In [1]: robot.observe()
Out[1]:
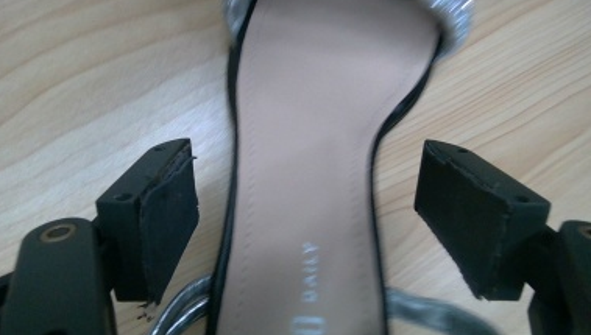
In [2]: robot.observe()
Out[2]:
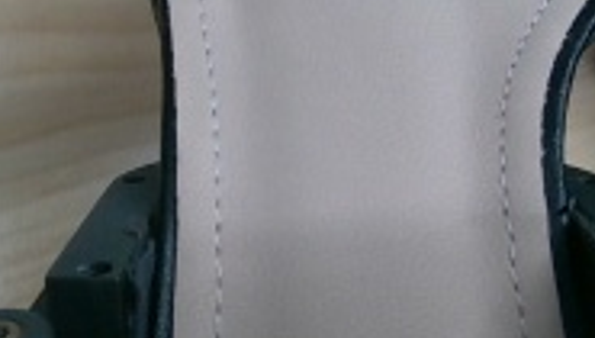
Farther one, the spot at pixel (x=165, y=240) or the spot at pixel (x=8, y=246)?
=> the spot at pixel (x=8, y=246)
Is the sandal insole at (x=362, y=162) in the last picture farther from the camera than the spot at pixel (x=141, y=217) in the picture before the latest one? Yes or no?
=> yes
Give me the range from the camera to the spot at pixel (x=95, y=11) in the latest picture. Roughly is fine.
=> about 21 cm
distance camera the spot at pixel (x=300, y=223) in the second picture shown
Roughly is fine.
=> about 9 cm
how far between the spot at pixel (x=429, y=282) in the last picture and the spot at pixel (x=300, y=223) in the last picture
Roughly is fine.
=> about 2 cm
